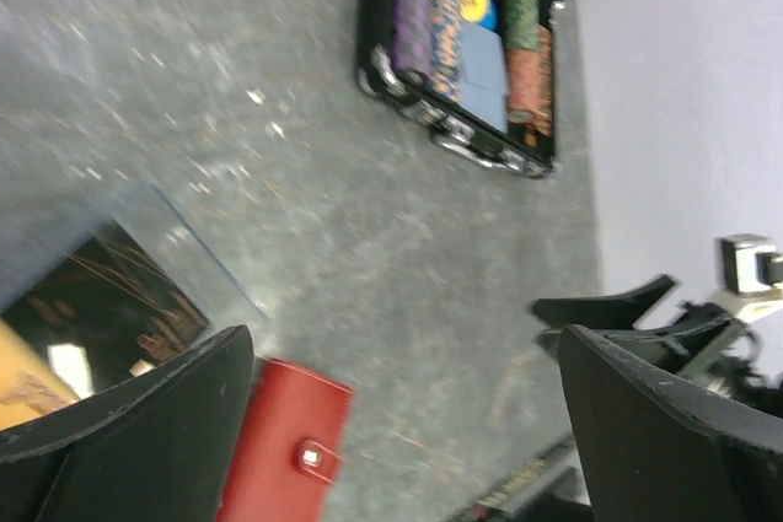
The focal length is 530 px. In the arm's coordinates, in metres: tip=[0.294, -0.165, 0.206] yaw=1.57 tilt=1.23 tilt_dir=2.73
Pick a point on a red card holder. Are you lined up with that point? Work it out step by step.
Red card holder: pixel (285, 464)
Spot straight below the gripper: (138, 347)
Error right in the image ≈ 0.094 m
Error up in the image ≈ -0.071 m
Image right, in the arm's axes = (cos(yaw), sin(yaw)) = (cos(1.57), sin(1.57)) = (0.001, 1.000)
Image up, in the arm's axes = (-sin(yaw), cos(yaw)) = (-1.000, 0.001)
Move = error right * image right + error up * image up = 0.094 * (0.001, 1.000) + (-0.071) * (-1.000, 0.001) = (0.071, 0.094) m
New position = tip + move = (0.294, -0.165) + (0.071, 0.094) = (0.365, -0.071) m
Distance to move = sqrt(0.071^2 + 0.094^2) = 0.118 m
Lined up (within 0.02 m)? 0.118 >= 0.02, so no
